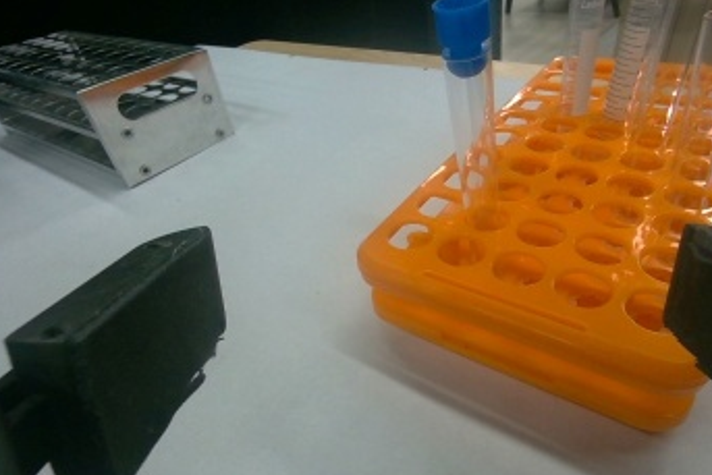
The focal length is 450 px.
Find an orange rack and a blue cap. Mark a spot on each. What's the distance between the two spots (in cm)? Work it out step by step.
Orange rack: at (534, 293), depth ≈ 14.7 cm
Blue cap: at (470, 23), depth ≈ 12.8 cm
Gap across the image ≈ 8.2 cm
Depth gap = 14.7 − 12.8 = 1.9 cm
Total distance = √(gap across the image² + depth gap²) = √(8.2² + 1.9²) = 8.4 cm
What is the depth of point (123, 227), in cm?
30.0
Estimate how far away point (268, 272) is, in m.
0.25
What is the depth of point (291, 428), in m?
0.17
